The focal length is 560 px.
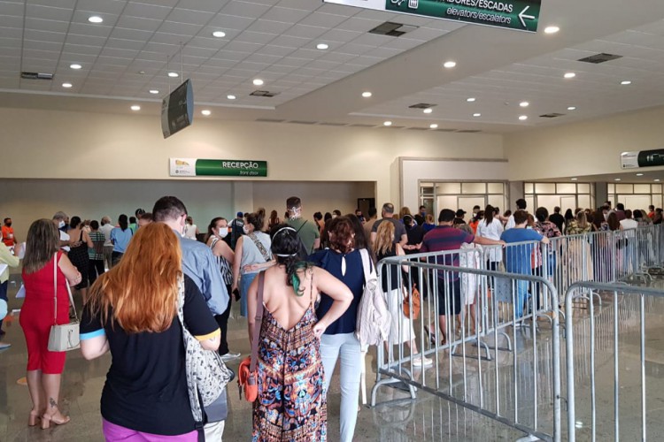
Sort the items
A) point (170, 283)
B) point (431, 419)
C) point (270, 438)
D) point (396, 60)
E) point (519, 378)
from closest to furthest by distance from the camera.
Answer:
point (170, 283) < point (270, 438) < point (431, 419) < point (519, 378) < point (396, 60)

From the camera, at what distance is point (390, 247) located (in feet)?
21.0

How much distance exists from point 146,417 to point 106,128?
48.6ft

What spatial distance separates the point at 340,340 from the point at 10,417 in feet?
10.1

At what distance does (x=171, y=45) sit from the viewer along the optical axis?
9.55m

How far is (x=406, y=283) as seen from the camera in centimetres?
673

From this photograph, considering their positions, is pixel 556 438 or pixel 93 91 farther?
pixel 93 91

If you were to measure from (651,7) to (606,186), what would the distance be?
18108 millimetres

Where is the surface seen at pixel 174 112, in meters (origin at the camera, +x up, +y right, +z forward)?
(1.91, -2.77, 9.90)

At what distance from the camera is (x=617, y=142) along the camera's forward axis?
18172 millimetres

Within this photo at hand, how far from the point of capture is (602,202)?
24.4m

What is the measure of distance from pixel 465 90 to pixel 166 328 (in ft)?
41.8

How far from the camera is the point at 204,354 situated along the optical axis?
2.35 metres

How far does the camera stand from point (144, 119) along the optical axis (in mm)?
16047

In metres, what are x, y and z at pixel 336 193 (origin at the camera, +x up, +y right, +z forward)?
(1.08, 0.19, 21.69)

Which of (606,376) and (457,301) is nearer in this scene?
(606,376)

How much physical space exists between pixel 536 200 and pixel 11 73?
1883cm

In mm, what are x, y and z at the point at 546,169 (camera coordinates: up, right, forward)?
(1889, 7830, 20484)

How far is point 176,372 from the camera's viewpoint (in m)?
2.32

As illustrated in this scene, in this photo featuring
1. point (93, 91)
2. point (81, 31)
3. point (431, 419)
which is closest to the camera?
point (431, 419)

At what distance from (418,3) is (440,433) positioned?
3.67 m

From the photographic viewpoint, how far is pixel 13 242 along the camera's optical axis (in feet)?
39.2

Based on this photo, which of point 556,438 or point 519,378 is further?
point 519,378
